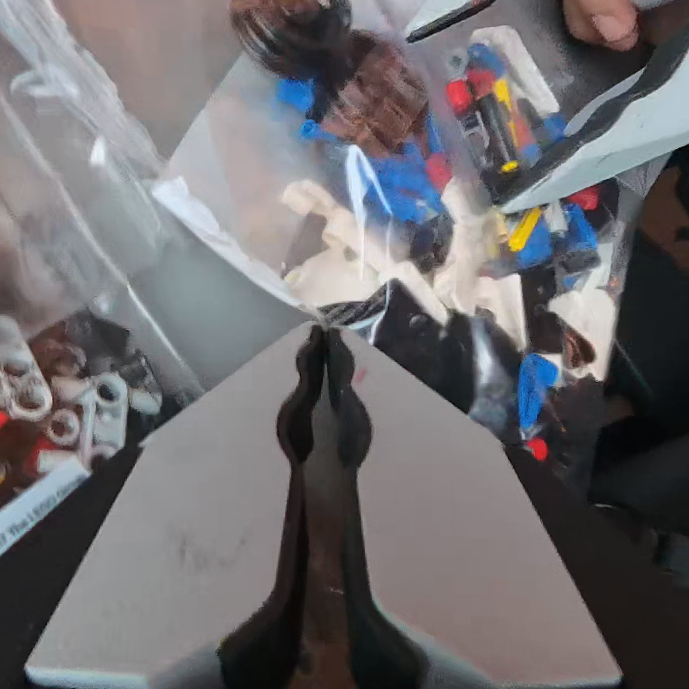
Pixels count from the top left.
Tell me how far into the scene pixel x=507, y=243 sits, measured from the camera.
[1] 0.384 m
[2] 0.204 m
[2]
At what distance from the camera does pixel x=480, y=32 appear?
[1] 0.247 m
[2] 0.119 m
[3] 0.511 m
[1]
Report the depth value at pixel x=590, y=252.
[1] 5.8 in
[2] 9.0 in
[2]
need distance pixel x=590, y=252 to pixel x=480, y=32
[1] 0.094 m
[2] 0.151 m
[1]
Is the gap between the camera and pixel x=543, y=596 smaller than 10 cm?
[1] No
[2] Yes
[2]
